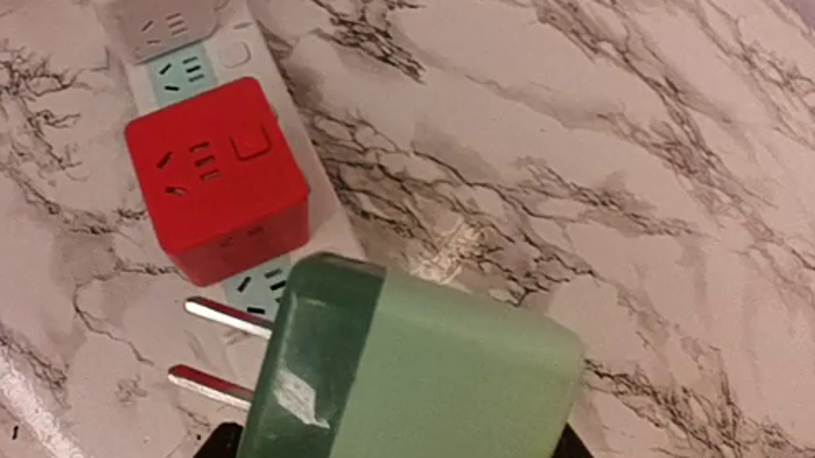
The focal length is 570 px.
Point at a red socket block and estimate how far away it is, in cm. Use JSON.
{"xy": [223, 182], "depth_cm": 20.6}
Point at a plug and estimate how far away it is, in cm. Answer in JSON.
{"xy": [409, 402], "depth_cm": 7.4}
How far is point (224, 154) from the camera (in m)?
0.211
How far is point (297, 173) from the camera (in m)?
0.210
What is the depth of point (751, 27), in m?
0.384
